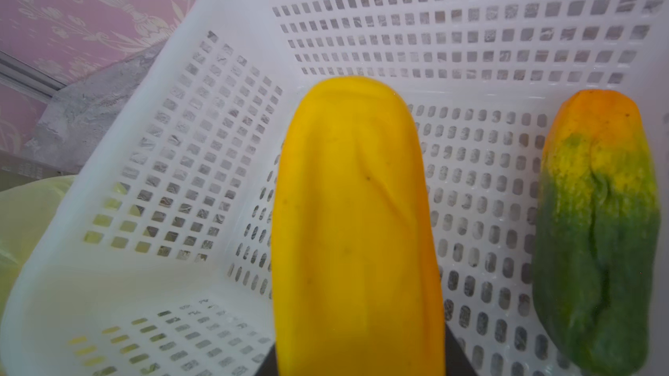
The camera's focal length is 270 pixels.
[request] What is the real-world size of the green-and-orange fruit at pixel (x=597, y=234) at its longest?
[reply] I'd put the green-and-orange fruit at pixel (x=597, y=234) at 124 mm.
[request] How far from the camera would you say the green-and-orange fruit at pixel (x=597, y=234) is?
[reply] Maybe 113 mm.
